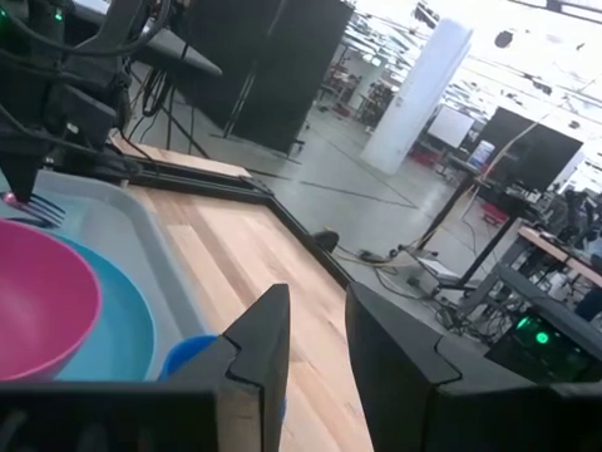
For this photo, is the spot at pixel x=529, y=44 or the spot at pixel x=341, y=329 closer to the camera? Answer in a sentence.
The spot at pixel x=341, y=329 sits closer.
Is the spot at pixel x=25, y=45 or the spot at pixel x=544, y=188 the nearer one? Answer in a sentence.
It looks like the spot at pixel x=25, y=45 is nearer.
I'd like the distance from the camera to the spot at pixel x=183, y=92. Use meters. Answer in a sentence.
It's about 4.76 meters away.
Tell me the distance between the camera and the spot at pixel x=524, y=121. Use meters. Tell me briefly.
Somewhere near 3.25 meters.
